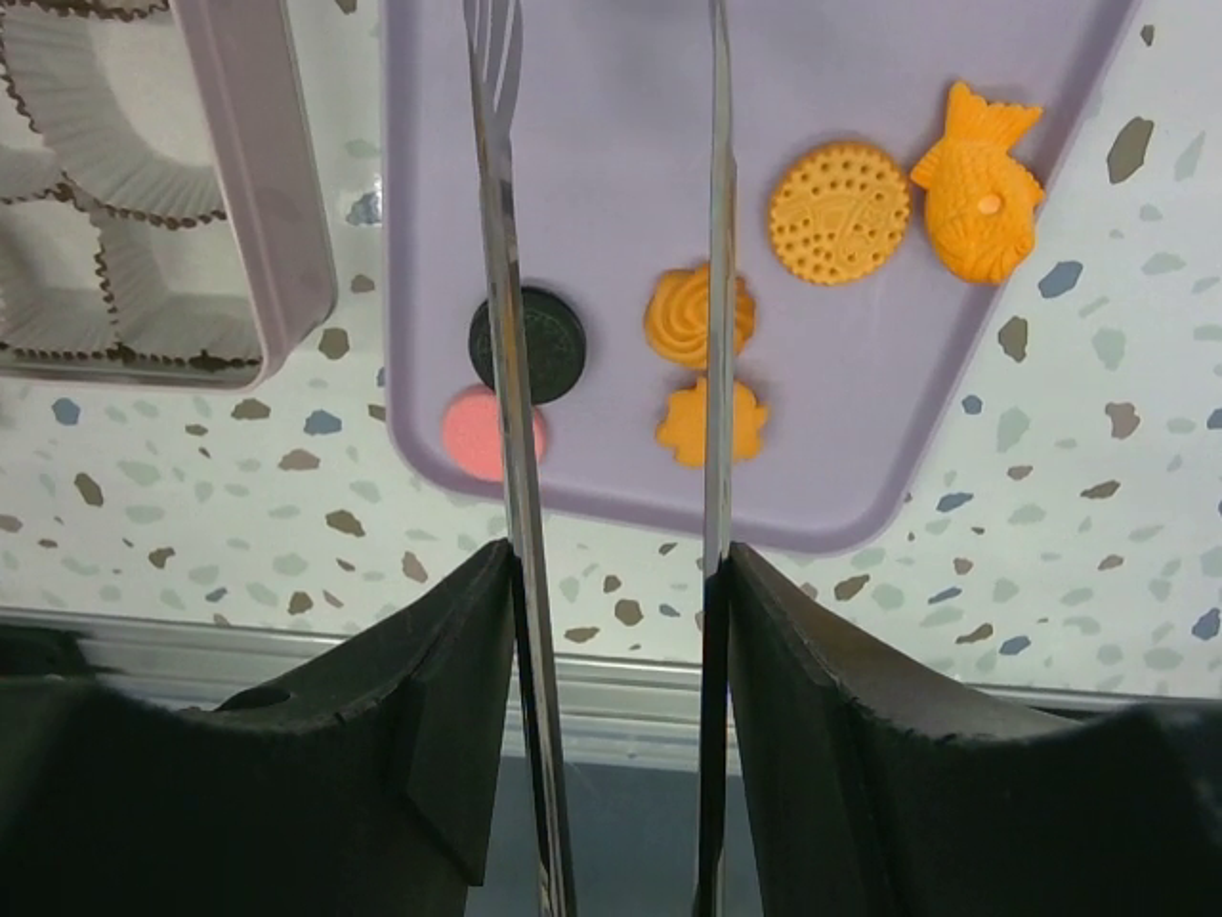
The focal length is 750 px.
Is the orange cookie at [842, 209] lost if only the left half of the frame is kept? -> Yes.
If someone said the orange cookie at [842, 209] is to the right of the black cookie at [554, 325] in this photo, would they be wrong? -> No.
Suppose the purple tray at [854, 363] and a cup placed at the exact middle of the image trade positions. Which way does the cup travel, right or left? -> Right.
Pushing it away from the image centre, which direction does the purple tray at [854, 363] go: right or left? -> Right.
